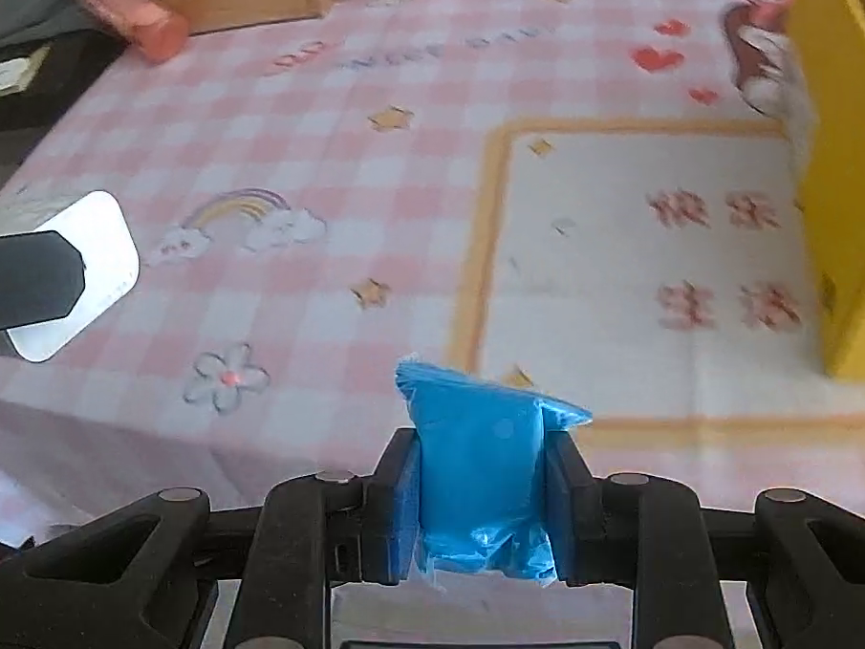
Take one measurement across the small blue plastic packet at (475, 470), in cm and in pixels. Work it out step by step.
Real span ≈ 3.4 cm
Endpoints: (453, 570), (495, 384)
Span in the image = √((495 - 453)² + (570 - 384)²) = 191 px
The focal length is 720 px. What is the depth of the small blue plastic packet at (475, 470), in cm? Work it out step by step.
Distance from the camera = focal length · real span / span in the image = 720 · 3.4 / 191 = 12.8 cm
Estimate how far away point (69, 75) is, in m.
0.53
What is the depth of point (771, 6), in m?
0.48
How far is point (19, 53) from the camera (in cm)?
56.7
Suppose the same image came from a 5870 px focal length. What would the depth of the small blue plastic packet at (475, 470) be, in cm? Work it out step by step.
Distance from the camera = focal length · real span / span in the image = 5870 · 3.4 / 191 = 104.5 cm
